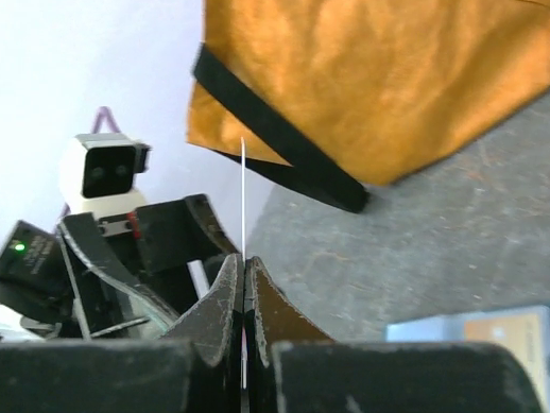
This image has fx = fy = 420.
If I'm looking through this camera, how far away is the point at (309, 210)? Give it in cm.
63.1 cm.
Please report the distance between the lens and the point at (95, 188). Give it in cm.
29.5 cm.
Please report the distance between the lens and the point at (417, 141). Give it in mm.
401 mm.
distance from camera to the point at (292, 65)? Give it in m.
0.382 m.
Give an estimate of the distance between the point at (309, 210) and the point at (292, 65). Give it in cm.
28.6 cm.
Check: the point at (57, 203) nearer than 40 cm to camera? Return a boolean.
False
